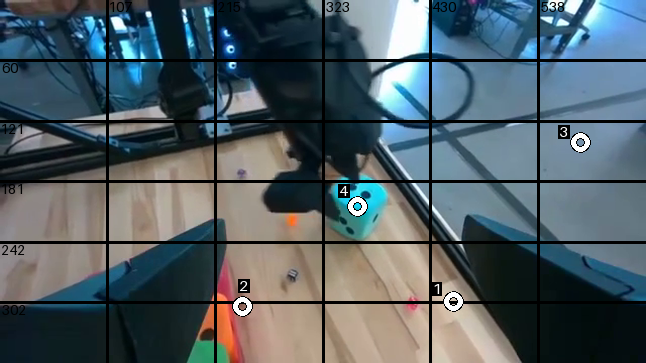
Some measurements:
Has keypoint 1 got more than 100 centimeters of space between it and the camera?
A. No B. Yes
A
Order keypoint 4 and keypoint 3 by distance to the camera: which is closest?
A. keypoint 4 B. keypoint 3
A
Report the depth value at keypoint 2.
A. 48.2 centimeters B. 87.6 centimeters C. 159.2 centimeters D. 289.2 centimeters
A
